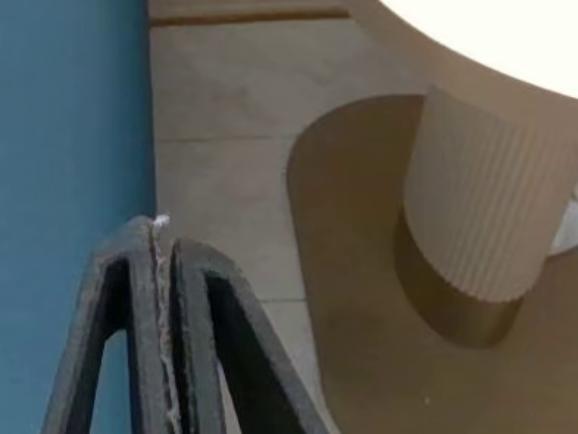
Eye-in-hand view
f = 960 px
> Depth reading at point (486, 242)?
A: 81.4 cm
B: 116.5 cm
C: 166.8 cm
B
> distance from point (486, 242) to point (236, 112)?
A: 54.6 cm
B: 9.0 cm
C: 16.4 cm
D: 29.9 cm
A
> How far is point (505, 187) from me, looking through this camera?
A: 177.5 cm
B: 110.9 cm
C: 69.3 cm
D: 284.1 cm
B
